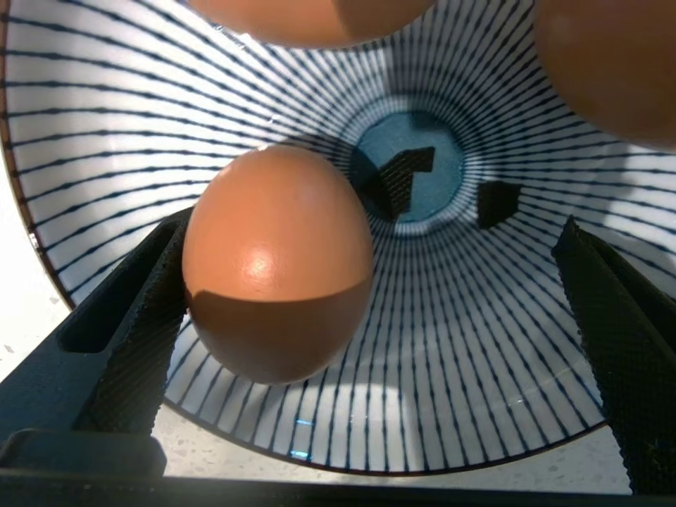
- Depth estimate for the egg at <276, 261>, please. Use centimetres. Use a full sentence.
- The egg at <276, 261> is at a depth of 8.6 centimetres.
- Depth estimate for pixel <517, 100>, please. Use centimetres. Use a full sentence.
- Pixel <517, 100> is at a depth of 11.5 centimetres.
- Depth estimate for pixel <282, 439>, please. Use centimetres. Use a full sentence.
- Pixel <282, 439> is at a depth of 14.1 centimetres.
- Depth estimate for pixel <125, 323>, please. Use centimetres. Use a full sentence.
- Pixel <125, 323> is at a depth of 8.2 centimetres.
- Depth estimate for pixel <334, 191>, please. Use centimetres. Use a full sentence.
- Pixel <334, 191> is at a depth of 9.6 centimetres.
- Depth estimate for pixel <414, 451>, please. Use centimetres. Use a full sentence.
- Pixel <414, 451> is at a depth of 14.2 centimetres.
